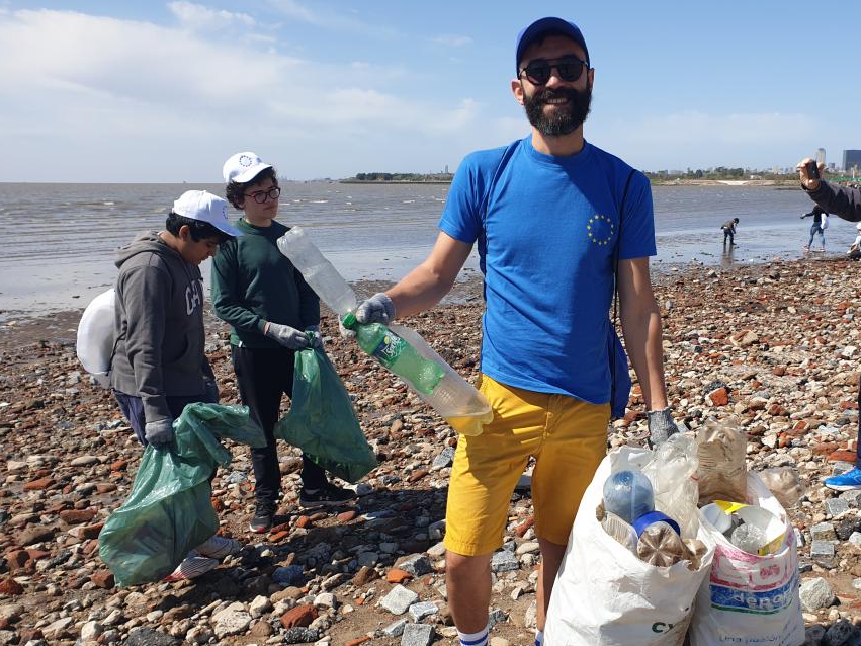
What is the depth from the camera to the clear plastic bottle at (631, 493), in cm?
251.8
